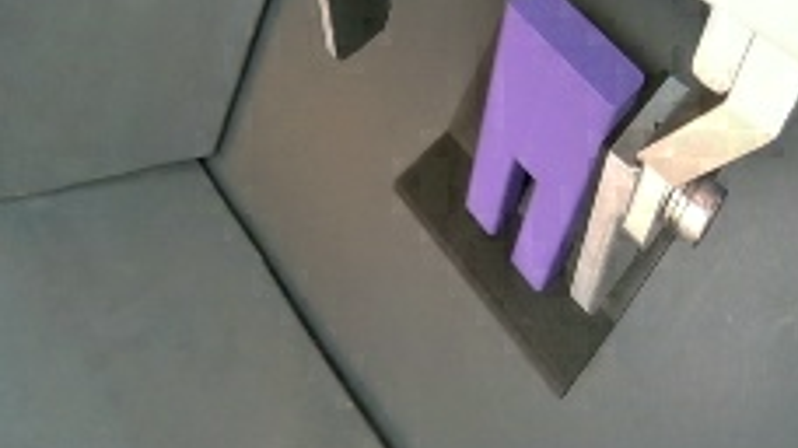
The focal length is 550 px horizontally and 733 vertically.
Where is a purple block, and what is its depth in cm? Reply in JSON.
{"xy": [558, 89], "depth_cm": 20.2}
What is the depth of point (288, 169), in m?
0.382
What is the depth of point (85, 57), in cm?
37.6
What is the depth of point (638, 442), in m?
0.274
